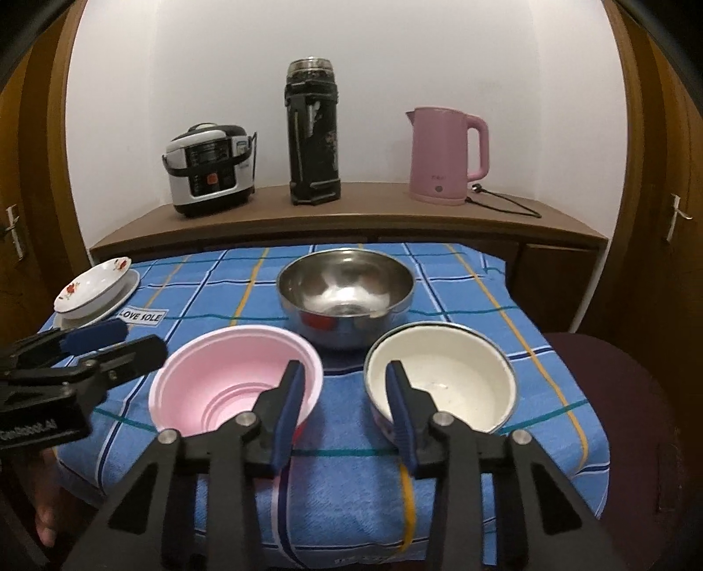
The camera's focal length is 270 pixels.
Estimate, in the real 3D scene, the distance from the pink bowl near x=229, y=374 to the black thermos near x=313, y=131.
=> 474 mm
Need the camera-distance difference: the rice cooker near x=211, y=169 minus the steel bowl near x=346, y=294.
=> 182 mm
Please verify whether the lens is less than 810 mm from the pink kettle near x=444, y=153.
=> yes
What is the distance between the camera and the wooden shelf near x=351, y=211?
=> 490 mm
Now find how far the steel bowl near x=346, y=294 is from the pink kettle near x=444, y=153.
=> 438 mm
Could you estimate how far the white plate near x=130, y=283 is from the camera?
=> 356 mm
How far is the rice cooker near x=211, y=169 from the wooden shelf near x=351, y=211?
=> 316 mm
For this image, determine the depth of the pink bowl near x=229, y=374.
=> 199 mm
